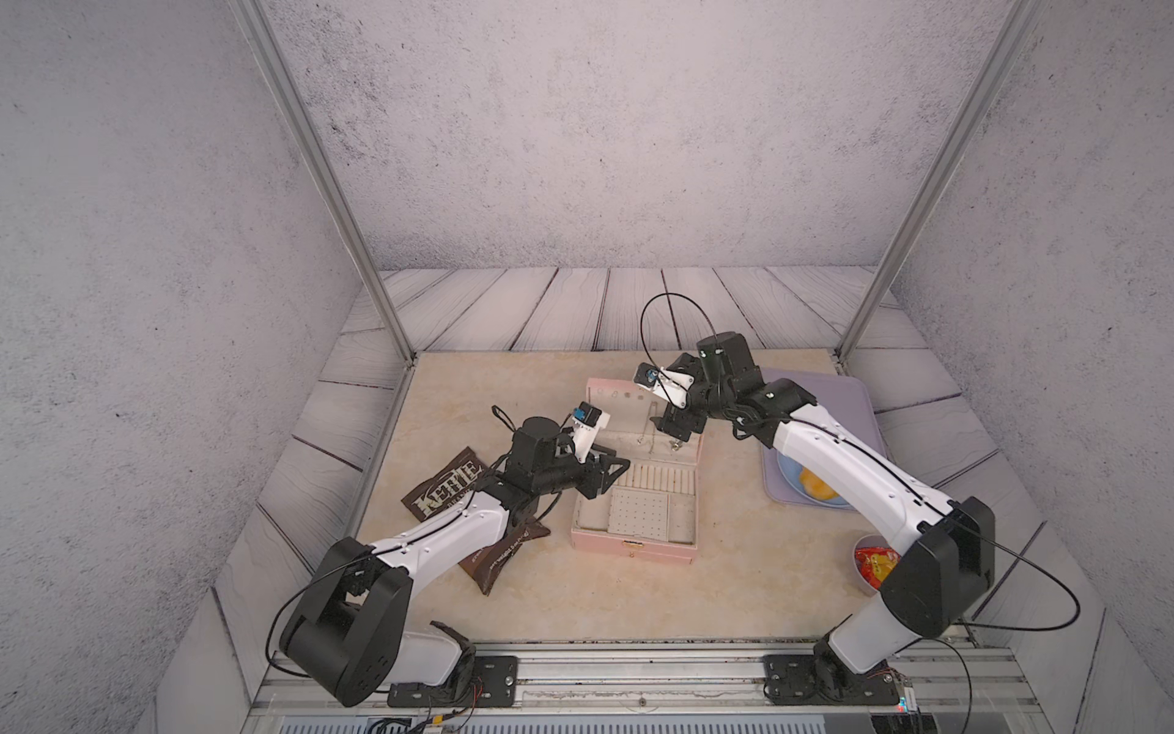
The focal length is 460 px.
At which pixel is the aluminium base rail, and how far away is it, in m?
(554, 681), 0.757 m
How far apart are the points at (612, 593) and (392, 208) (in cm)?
88.7
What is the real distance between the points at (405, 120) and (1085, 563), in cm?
129.1
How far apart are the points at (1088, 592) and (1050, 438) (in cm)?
21.6
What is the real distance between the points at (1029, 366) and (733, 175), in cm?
59.8
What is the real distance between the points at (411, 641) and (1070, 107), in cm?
113.6
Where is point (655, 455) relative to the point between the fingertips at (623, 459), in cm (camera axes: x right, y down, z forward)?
7.0, 1.0, 11.5
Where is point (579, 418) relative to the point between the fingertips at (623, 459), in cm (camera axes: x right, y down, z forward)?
-7.5, -8.0, -8.9
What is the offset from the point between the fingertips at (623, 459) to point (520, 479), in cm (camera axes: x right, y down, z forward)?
-15.8, 0.5, -14.8
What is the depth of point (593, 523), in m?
0.875
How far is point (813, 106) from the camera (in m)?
0.826
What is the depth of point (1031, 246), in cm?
72.5
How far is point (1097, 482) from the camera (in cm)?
63.2
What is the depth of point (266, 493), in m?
0.743
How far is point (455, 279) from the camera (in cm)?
109.9
